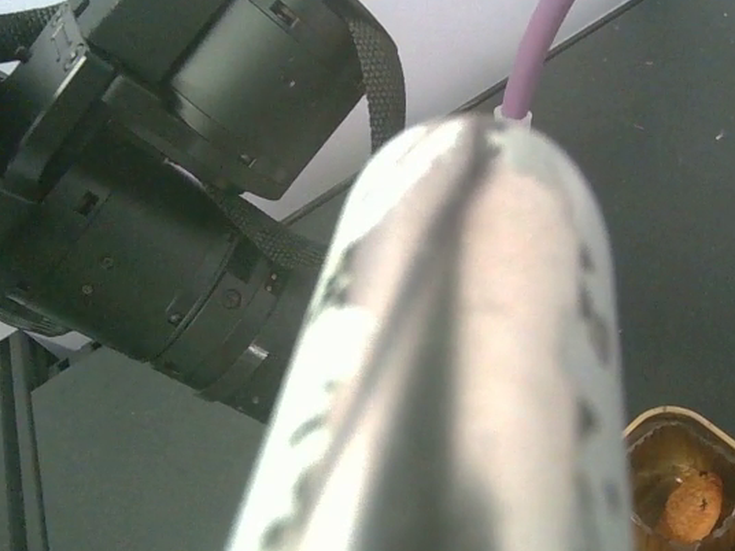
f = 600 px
Q: Pushing it toward the image centre, which direction does the round golden cookie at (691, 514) go: left or right?
A: Left.
Q: Turned upside down by a half turn, would the image show the gold tin at (675, 442) in its right half?
A: No.
